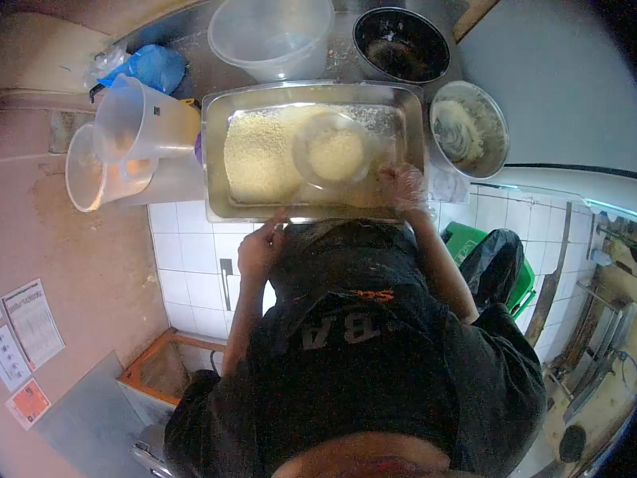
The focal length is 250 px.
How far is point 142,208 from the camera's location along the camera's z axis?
5.022 ft

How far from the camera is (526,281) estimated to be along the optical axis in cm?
91.6

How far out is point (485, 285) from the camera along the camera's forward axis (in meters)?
0.909

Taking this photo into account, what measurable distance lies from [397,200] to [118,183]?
0.808 metres

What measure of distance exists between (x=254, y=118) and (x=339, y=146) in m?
0.248

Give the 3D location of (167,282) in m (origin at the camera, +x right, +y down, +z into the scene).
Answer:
(-1.259, 0.364, 1.746)

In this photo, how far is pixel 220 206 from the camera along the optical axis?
577 millimetres

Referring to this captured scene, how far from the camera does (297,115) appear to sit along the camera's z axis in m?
0.569

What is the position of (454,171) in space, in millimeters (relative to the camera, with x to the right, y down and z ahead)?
(376, -183, 578)

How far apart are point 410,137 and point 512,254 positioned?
754mm

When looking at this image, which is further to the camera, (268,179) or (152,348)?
(152,348)

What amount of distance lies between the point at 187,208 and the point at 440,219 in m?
1.745

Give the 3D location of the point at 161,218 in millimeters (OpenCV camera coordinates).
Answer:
(-1187, -168, 1577)

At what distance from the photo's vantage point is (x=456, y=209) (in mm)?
1460

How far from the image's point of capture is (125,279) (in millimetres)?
1334

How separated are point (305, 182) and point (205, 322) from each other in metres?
1.715

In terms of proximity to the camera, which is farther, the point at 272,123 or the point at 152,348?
the point at 152,348

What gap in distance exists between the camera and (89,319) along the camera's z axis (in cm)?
94.0

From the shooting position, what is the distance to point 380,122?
0.568 m

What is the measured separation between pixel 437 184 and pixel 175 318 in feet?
7.218
